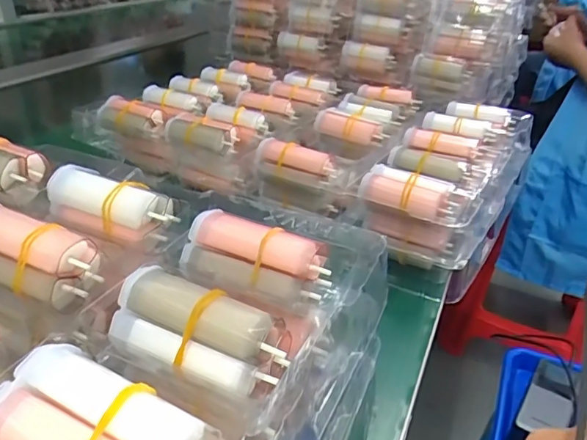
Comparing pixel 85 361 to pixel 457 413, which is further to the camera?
pixel 457 413

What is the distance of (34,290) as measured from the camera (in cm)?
21.5

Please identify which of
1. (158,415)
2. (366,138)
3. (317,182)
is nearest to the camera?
(158,415)

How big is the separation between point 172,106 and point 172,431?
1.347 feet

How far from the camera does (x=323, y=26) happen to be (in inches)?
24.82

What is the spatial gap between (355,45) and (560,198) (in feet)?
2.223

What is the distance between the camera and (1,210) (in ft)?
0.758

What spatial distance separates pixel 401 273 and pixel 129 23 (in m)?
1.369

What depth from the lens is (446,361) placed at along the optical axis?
3.970ft

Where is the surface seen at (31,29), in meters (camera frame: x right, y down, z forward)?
(-0.648, -0.471, 1.221)

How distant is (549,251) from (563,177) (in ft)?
0.538

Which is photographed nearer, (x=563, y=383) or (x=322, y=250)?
(x=322, y=250)

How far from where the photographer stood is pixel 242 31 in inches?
26.00

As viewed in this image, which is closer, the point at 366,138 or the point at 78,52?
the point at 366,138

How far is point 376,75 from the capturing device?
64.6cm

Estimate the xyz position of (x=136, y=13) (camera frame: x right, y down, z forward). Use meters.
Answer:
(-0.458, -0.601, 1.438)

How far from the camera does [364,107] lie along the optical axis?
1.659ft

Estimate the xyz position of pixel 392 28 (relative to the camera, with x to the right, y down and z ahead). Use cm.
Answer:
(12.3, -23.7, 61.2)

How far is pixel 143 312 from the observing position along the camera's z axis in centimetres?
19.4

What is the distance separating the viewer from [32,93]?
126.5 cm

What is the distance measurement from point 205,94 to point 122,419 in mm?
448

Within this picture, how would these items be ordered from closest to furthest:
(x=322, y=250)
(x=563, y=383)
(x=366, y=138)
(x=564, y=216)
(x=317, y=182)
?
(x=322, y=250), (x=317, y=182), (x=366, y=138), (x=563, y=383), (x=564, y=216)

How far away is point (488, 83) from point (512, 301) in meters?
1.003
